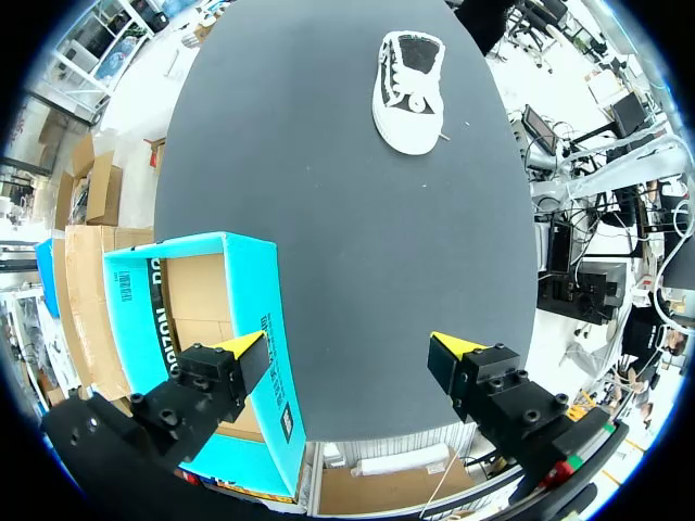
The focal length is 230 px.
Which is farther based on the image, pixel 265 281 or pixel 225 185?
pixel 225 185

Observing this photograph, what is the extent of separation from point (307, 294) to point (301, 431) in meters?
0.241

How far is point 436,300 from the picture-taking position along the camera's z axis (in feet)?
1.044

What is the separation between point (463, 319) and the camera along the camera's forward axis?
1.048 feet

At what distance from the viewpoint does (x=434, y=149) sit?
316 mm

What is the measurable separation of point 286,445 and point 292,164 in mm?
391

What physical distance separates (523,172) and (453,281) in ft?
0.864

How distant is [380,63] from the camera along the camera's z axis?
27.9cm

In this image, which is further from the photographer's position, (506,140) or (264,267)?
(506,140)

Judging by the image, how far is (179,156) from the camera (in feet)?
1.008

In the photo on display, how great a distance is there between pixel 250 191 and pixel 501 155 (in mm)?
429

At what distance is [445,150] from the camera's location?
31.6 cm

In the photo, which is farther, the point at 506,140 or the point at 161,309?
the point at 506,140

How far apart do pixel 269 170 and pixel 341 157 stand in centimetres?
10.8

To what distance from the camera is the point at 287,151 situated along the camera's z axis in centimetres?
31.1

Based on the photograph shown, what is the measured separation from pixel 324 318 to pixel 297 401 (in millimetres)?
154

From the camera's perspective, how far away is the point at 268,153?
0.311 metres

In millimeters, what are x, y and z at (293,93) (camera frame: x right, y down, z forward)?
(-94, -273, 310)

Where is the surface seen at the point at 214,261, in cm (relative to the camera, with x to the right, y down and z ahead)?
(-20.4, 0.9, 30.4)

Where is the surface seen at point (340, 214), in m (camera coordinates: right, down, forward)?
(-0.013, -0.056, 0.314)

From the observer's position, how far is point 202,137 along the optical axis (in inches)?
12.11
